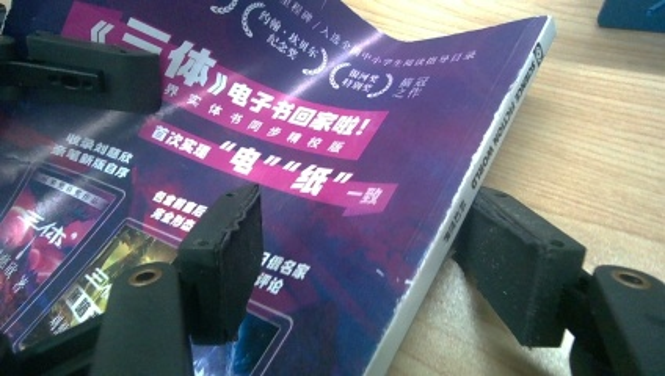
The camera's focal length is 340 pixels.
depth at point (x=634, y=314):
5.1 cm.
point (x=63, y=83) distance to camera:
12.1 cm.
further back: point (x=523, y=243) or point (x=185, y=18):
Point (x=185, y=18).
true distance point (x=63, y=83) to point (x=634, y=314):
16.7 cm.
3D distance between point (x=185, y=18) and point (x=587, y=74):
15.4 cm.
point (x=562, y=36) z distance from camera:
13.7 cm.
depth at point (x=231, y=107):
14.2 cm.
